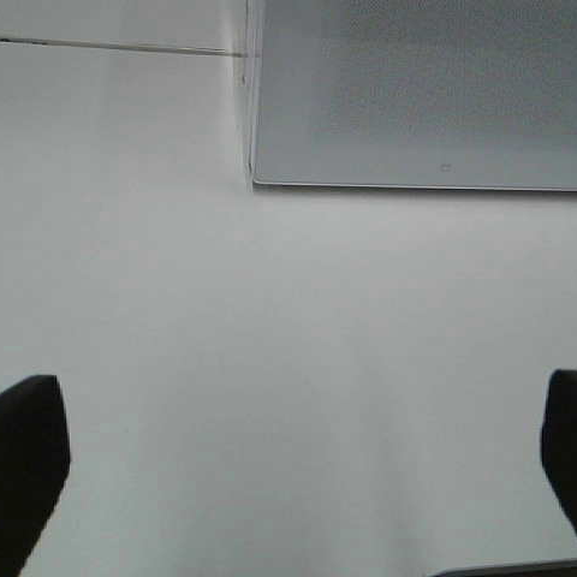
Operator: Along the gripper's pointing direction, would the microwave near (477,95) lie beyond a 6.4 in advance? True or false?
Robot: True
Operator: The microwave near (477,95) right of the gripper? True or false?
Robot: True
